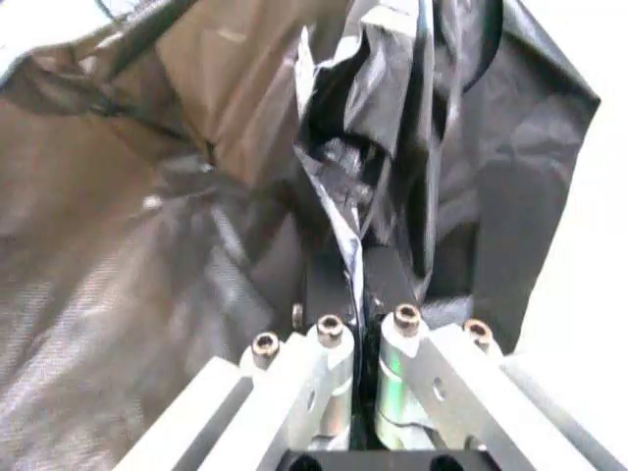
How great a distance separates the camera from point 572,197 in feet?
0.98

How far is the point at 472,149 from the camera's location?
27.8 centimetres

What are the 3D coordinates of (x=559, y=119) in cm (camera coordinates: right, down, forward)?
(21.1, -7.6, 26.9)

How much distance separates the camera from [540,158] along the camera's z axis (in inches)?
11.05

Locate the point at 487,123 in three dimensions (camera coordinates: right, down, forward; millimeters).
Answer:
(150, -74, 272)

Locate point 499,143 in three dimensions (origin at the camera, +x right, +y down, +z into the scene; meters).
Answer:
(0.164, -0.062, 0.277)

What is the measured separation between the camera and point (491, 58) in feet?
0.85

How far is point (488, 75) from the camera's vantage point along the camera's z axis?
26.1 centimetres

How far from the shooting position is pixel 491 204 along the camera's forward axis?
0.968 feet

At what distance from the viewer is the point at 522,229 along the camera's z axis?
298mm

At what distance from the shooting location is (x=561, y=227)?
12.00 inches

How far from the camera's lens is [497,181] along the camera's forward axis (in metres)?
0.29
